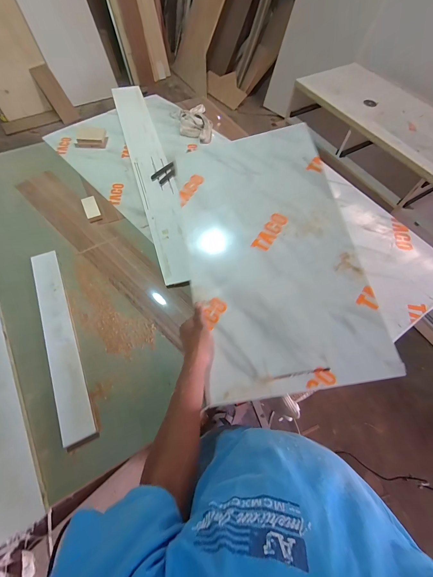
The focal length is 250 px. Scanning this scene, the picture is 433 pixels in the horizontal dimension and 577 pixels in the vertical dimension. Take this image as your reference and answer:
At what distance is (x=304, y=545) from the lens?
0.185 m

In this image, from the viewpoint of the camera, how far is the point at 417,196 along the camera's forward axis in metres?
1.309

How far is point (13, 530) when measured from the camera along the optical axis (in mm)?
509

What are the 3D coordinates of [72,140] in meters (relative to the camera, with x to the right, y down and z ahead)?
(-0.639, -0.659, 1.118)

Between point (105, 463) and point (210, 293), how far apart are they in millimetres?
463

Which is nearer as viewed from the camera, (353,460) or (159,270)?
(159,270)

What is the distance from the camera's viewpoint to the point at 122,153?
107.7 cm

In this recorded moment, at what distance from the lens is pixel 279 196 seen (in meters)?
0.650

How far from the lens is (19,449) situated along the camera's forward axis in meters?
0.559

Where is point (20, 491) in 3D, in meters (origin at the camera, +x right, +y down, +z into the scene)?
(-0.425, 0.442, 0.532)

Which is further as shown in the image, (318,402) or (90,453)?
(318,402)

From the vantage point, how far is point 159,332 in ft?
2.297

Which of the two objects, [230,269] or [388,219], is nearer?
[230,269]

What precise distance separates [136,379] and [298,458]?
0.464 metres

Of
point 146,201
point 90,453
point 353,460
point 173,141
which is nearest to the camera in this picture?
point 90,453

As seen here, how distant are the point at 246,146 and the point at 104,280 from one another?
0.600 metres

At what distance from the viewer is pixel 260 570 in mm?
162

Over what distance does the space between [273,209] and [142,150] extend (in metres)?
0.750

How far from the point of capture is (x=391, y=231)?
671mm

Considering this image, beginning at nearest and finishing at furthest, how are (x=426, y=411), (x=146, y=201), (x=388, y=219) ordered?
(x=388, y=219) → (x=146, y=201) → (x=426, y=411)

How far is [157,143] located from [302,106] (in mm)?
1231

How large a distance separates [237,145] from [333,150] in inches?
48.96

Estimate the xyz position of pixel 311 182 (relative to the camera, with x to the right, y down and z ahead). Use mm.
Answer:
(248, -277, 644)
